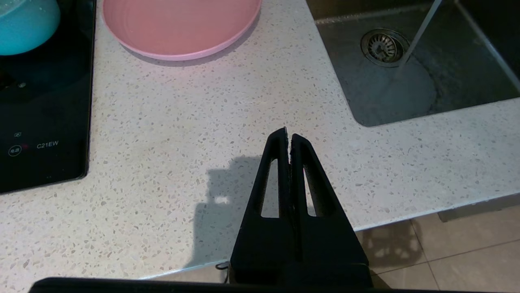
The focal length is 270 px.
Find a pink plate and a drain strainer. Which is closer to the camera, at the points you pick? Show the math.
Pink plate: pixel (172, 29), depth ≈ 34.4 cm
Drain strainer: pixel (385, 45), depth ≈ 65.5 cm
Comparison: 34.4 < 65.5
Answer: pink plate
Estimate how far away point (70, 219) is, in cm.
24.9
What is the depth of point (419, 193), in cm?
26.4
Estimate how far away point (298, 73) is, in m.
0.319
